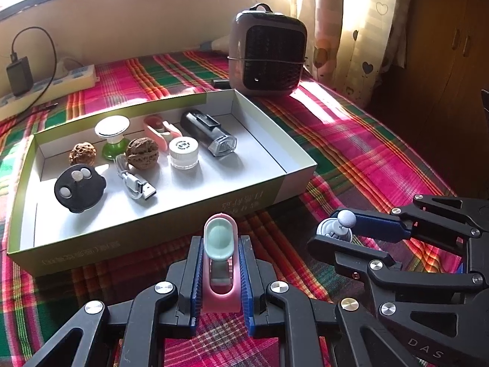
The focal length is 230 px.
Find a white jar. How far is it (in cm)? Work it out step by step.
Location: (183, 153)
Edge pixels: (183, 170), (184, 136)
Apparent size = sqrt((184 - 183)**2 + (170 - 136)**2) = 34 px
Actual size ~ 3.2 cm
Distance from the camera = focal length * actual size / apparent size = 230 * 3.2 / 34 = 21.6 cm
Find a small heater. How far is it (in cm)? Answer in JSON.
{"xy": [267, 50], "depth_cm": 27.4}
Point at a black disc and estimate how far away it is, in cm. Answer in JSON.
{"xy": [80, 188], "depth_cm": 16.2}
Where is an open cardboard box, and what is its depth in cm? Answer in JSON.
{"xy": [160, 229], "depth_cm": 14.3}
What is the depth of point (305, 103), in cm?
34.3
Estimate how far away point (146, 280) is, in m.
0.138
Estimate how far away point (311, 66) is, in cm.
45.4
